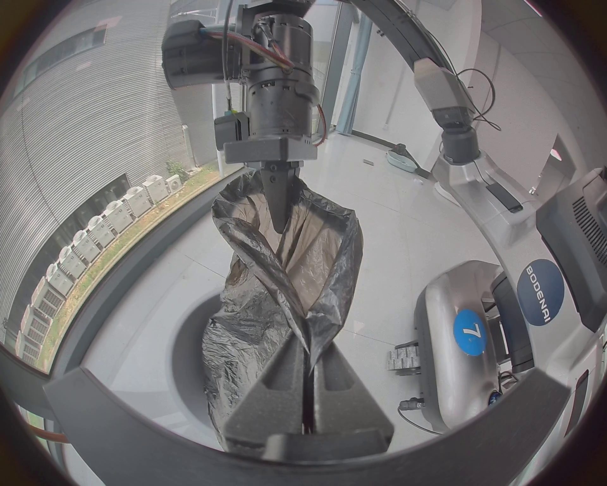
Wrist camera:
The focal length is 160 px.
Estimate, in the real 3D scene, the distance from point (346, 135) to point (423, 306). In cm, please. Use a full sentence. The straight-line distance between point (346, 135) and point (423, 306) is 290.9 centimetres.
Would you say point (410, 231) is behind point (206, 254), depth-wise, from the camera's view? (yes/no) Yes.
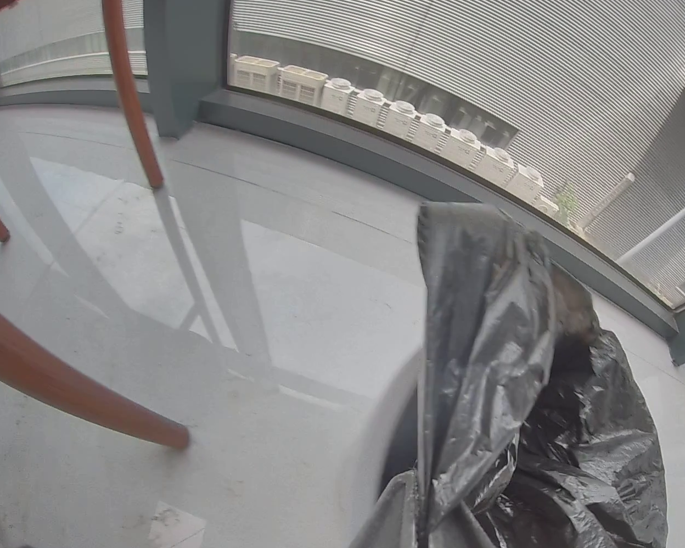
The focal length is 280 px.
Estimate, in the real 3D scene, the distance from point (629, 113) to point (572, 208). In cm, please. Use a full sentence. The straight-line distance between point (629, 113) and point (572, 208) is 24.6 centimetres.
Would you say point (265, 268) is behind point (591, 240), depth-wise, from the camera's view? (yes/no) No.
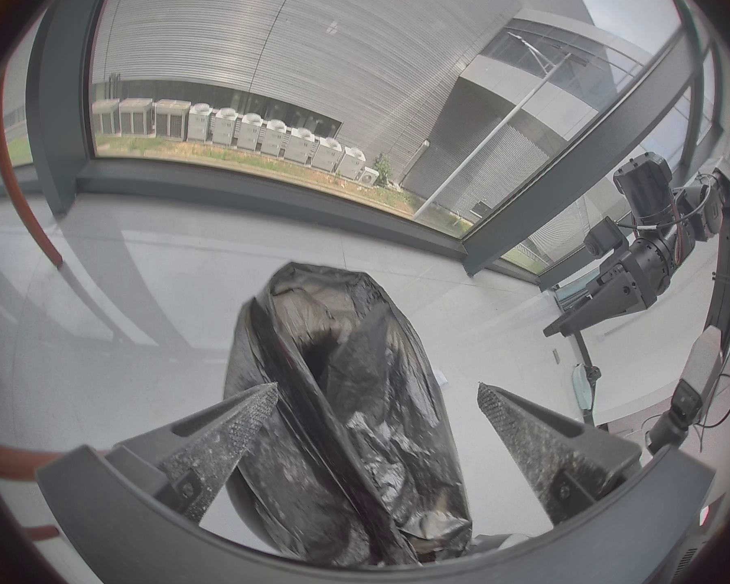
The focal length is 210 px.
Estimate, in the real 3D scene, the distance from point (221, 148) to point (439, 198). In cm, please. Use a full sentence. The straight-line distance between point (221, 148) and point (439, 198) is 69.7 centimetres.
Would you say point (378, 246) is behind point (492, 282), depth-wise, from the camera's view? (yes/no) No.
